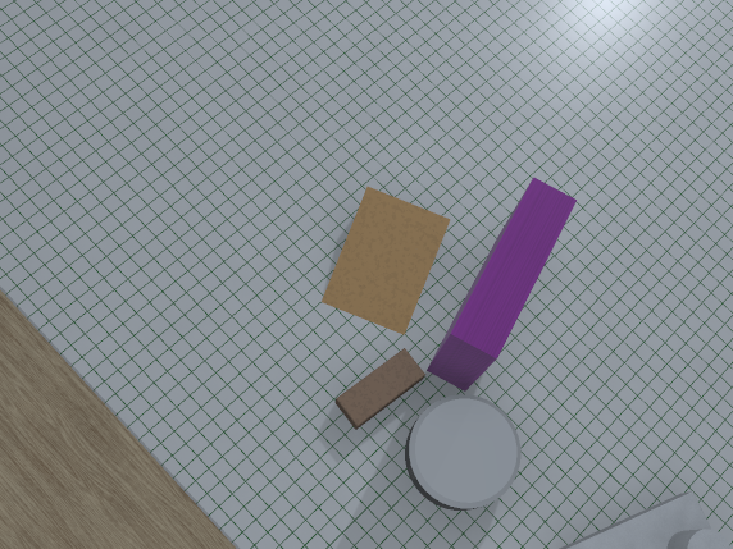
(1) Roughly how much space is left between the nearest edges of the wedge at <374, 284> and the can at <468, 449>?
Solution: 63 millimetres
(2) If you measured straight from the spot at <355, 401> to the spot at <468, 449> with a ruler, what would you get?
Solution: 93 millimetres
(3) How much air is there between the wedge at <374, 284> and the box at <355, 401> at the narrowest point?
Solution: 16 millimetres
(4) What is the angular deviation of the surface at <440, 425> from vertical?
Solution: 90 degrees
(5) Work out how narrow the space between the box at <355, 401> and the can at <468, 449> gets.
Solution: 21 millimetres
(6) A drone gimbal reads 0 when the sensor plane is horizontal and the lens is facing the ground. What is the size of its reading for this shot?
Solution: 20 degrees
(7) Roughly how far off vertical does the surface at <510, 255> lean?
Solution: 90 degrees
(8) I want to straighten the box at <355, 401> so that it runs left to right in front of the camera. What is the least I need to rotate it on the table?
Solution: 37 degrees
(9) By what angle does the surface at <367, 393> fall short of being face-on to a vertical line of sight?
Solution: 0 degrees
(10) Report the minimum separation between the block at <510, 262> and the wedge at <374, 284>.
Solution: 29 millimetres
